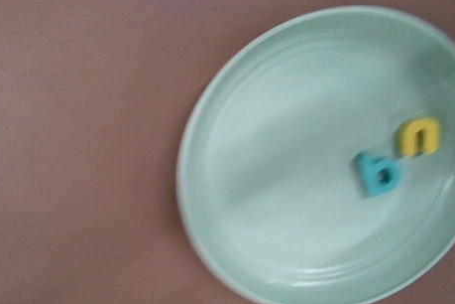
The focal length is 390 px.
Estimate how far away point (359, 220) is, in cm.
27.3
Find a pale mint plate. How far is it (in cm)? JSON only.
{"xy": [283, 222], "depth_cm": 27.0}
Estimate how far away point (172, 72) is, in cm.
23.7
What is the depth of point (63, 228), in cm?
26.6
